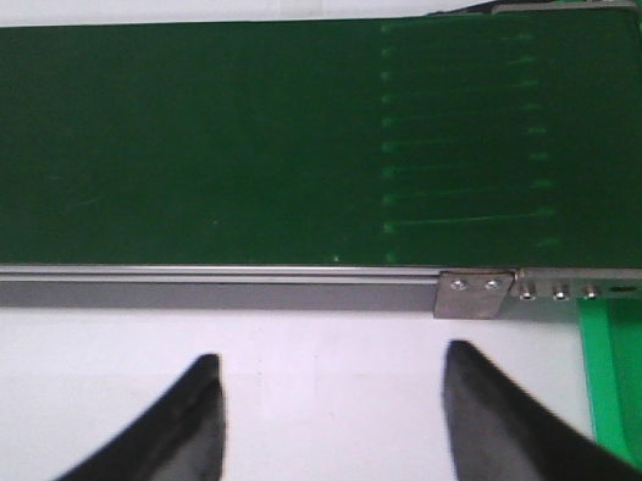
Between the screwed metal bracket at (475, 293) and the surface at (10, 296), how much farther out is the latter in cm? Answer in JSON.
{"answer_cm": 7.2}
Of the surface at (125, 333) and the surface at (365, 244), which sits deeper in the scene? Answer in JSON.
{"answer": "surface at (125, 333)"}
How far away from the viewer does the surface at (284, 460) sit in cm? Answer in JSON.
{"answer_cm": 32.0}
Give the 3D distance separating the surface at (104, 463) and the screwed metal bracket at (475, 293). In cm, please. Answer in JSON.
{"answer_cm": 24.3}
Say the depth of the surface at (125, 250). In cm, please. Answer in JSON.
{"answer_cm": 29.6}
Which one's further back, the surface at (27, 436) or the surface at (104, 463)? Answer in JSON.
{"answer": "surface at (27, 436)"}
